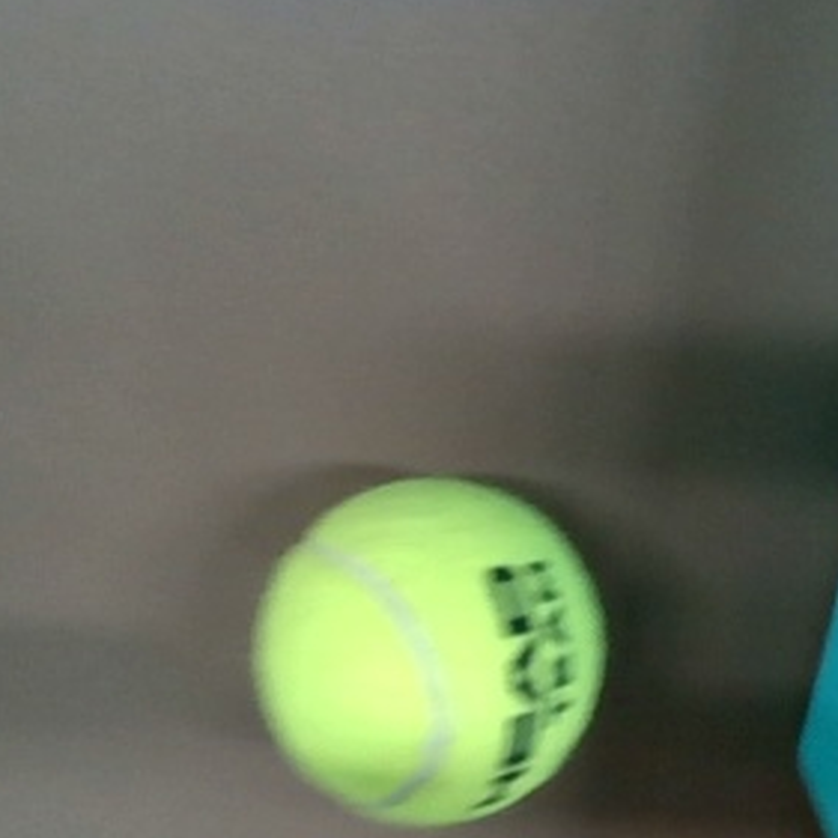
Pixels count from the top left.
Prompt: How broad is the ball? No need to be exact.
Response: About 3 inches.

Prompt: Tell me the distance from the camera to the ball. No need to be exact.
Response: About 8 inches.

